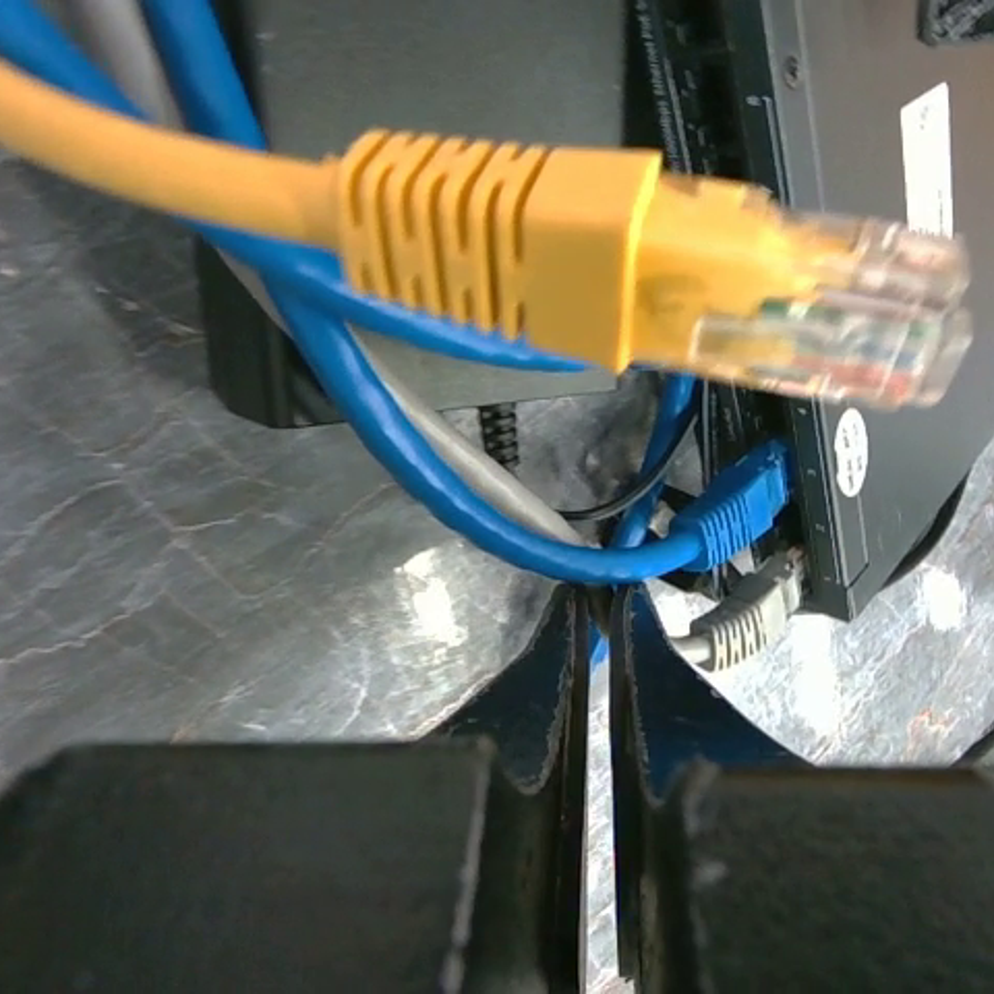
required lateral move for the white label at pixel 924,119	right
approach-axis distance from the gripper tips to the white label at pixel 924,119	0.086 meters
